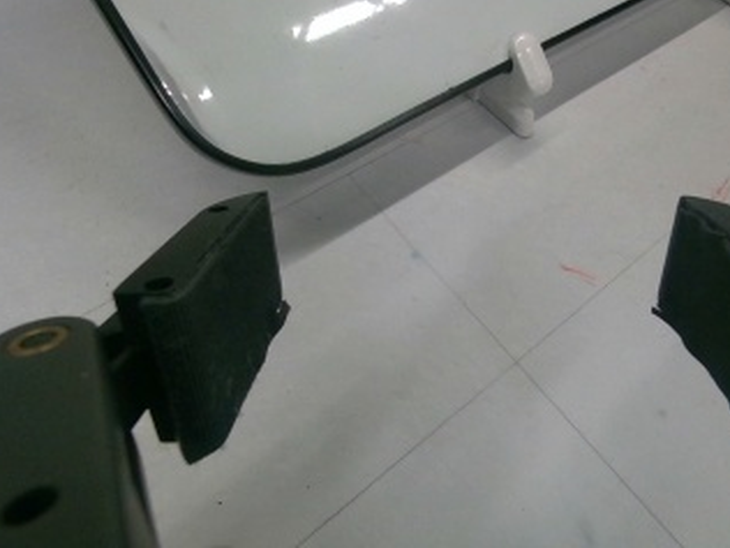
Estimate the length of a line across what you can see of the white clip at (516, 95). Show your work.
Actual size ≈ 3.2 cm
Edge pixels: (501, 119), (544, 51)
Apparent size = √((544 − 501)² + (119 − 51)²) = 80 px
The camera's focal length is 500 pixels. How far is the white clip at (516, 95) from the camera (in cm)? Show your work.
Distance from the camera = focal length × actual size ÷ apparent size = 500 × 3.2 ÷ 80 = 20.0 cm
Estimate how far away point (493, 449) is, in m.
0.14
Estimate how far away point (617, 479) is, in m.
0.14
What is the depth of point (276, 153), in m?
0.15
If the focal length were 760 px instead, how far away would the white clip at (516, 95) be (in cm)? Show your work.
Distance from the camera = focal length × actual size ÷ apparent size = 760 × 3.2 ÷ 80 = 30.4 cm
